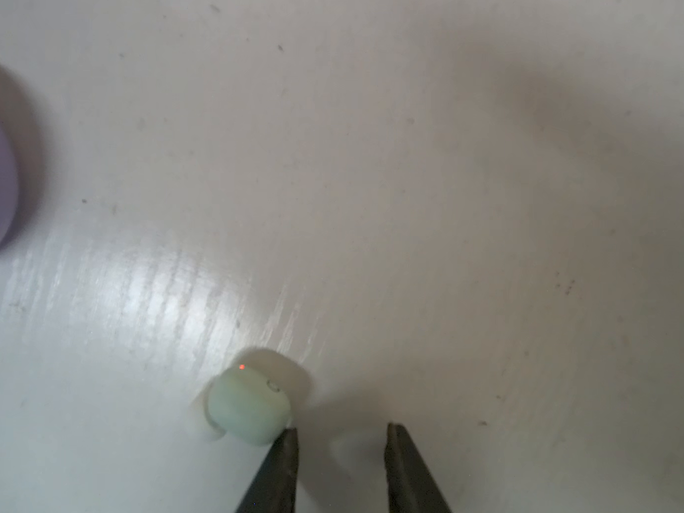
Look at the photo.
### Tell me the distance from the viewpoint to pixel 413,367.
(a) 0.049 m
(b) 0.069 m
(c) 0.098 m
c

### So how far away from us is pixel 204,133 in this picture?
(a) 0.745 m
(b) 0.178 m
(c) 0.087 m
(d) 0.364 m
c

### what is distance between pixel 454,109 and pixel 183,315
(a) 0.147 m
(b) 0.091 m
b

